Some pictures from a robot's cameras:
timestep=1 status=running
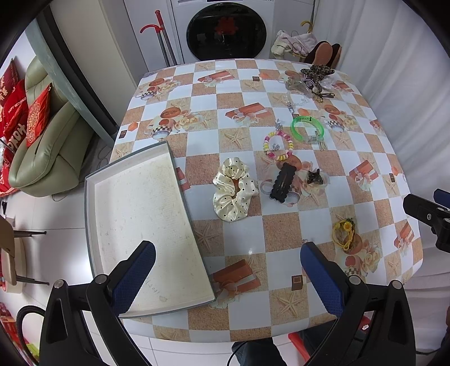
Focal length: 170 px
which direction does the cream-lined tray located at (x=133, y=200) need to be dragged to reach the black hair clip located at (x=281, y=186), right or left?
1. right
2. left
1
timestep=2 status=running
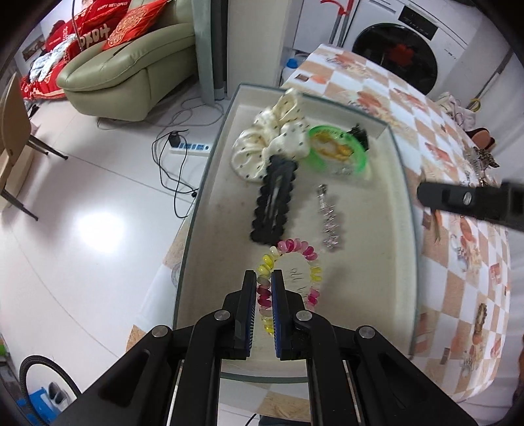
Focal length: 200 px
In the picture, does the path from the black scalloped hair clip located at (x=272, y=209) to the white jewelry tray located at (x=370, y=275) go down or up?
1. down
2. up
1
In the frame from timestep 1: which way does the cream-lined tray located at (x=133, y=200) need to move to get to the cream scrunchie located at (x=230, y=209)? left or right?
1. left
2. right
2
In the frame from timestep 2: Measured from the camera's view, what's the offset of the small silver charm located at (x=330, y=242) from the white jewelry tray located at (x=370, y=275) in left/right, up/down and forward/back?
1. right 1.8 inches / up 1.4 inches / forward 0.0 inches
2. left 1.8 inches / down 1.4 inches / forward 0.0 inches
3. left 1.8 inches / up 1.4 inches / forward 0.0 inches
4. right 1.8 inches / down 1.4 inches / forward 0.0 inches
3
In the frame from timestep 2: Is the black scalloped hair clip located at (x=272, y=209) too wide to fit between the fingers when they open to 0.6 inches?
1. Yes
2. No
1
